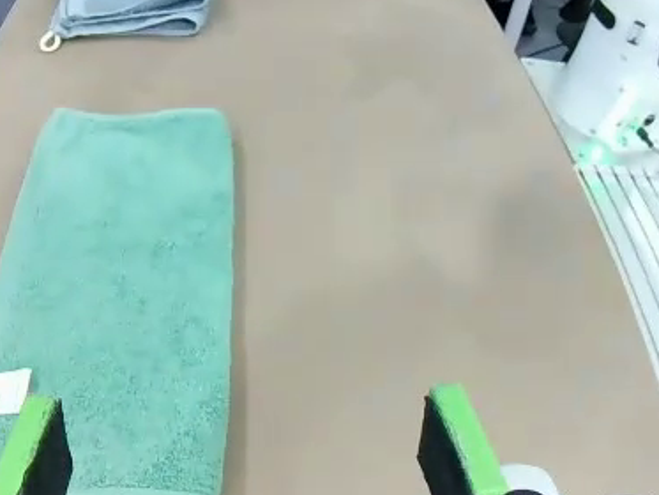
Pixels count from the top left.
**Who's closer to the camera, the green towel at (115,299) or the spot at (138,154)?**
That would be the green towel at (115,299).

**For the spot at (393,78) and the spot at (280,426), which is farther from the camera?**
The spot at (393,78) is further away.

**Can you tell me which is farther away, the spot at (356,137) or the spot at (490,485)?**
The spot at (356,137) is deeper.

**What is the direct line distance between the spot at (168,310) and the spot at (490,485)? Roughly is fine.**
About 35cm.

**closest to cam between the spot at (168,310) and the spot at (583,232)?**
I'd say the spot at (168,310).

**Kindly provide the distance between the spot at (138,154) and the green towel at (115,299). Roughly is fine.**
The distance is about 15cm.

